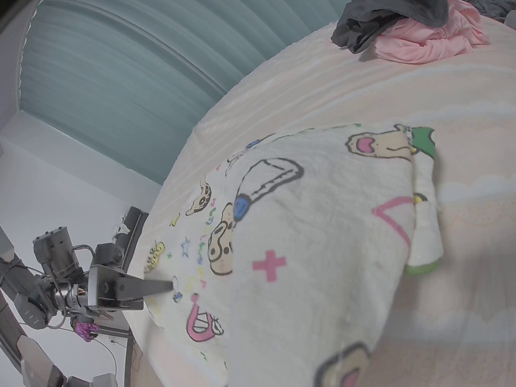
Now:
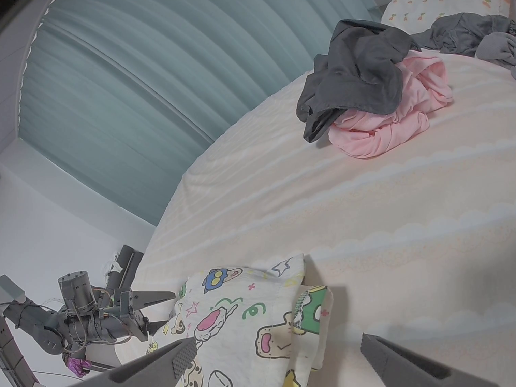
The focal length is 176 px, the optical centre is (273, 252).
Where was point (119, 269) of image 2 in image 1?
[126, 230]
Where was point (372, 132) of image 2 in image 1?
[422, 43]
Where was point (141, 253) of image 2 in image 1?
[148, 213]
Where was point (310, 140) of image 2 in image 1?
[355, 50]
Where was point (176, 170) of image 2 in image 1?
[186, 125]
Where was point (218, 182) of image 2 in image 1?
[238, 114]
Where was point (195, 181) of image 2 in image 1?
[210, 124]
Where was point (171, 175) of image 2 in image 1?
[180, 131]
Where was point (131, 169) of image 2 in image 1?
[138, 126]
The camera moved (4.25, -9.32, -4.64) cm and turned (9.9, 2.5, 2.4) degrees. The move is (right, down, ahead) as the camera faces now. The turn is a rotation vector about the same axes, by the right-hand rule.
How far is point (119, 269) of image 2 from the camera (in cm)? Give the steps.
In image 1: (126, 230)
Lens distortion: too large to triangulate
Depth by eye ≈ 173.8 cm
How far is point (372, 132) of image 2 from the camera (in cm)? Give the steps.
In image 1: (422, 43)
Lens distortion: too large to triangulate
Depth by eye ≈ 17.8 cm
